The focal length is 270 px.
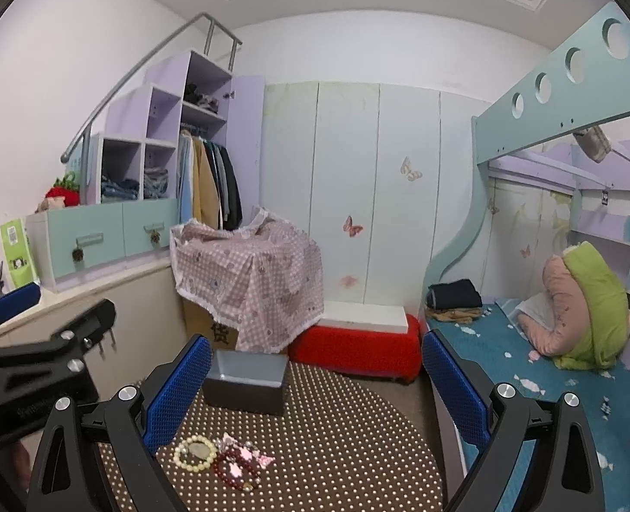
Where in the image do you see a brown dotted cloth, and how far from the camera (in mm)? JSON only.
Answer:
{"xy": [339, 451], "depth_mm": 319}

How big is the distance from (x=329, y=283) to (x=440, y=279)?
74.6 cm

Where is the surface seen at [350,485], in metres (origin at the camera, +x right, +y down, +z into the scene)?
(0.049, 0.301, 0.254)

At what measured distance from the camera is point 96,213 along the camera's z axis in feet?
2.56

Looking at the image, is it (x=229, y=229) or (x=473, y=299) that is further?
(x=229, y=229)

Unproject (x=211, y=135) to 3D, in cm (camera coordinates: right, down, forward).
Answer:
(-73.0, -86.1, 166.6)

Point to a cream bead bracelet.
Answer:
[195, 452]

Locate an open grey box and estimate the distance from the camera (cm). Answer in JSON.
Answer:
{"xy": [246, 380], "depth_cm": 38.6}

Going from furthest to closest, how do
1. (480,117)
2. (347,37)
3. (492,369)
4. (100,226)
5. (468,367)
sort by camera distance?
(347,37), (480,117), (492,369), (100,226), (468,367)

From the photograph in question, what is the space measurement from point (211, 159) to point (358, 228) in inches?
39.62

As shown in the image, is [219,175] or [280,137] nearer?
[219,175]

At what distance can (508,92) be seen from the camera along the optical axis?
80.5 centimetres

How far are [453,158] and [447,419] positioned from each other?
4.763ft

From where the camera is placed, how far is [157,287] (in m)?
1.05

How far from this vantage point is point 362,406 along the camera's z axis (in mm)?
420

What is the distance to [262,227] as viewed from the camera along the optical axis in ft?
5.48

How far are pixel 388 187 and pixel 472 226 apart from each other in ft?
1.97

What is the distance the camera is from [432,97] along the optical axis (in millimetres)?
1411

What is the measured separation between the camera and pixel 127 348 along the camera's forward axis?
0.85m

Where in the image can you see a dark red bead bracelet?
[235, 473]

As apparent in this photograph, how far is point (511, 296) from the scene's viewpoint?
150.2cm
